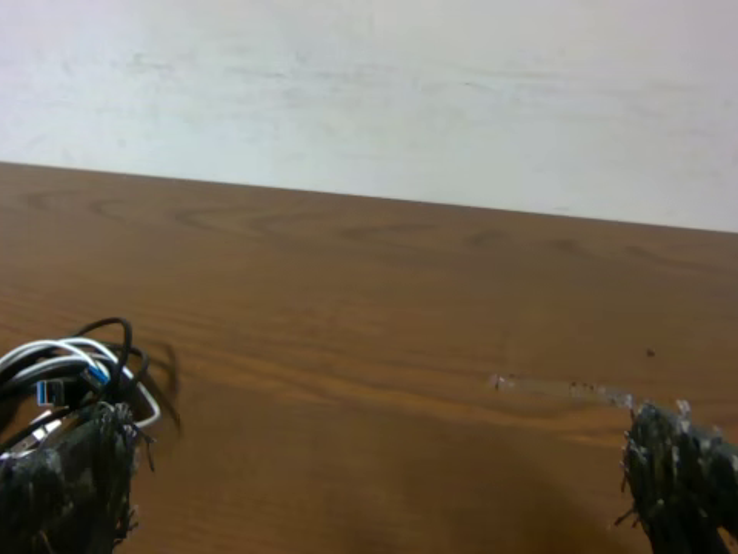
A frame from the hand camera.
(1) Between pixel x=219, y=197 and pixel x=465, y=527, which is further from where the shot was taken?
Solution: Pixel x=219, y=197
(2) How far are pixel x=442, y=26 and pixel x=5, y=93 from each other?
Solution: Approximately 56.1cm
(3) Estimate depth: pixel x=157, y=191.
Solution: Approximately 61.0cm
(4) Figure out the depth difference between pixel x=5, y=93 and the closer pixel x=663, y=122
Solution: Approximately 13.1cm
